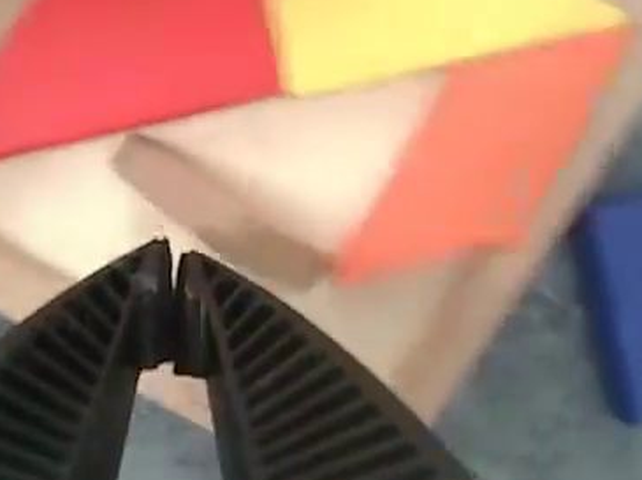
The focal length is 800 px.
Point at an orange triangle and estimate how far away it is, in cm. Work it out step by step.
Position in the image: (507, 123)
Edges: (427, 121), (546, 192)
Apparent size = sqrt((546 - 427)^2 + (192 - 121)^2) = 139 px
Physical size ≈ 2.8 cm
Depth = focal length * physical size / apparent size = 800 * 2.8 / 139 = 16.1 cm
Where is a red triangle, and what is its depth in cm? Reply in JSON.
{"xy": [143, 30], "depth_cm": 14.9}
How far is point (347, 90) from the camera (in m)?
0.156
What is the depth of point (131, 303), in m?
0.107
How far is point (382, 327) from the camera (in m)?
0.162
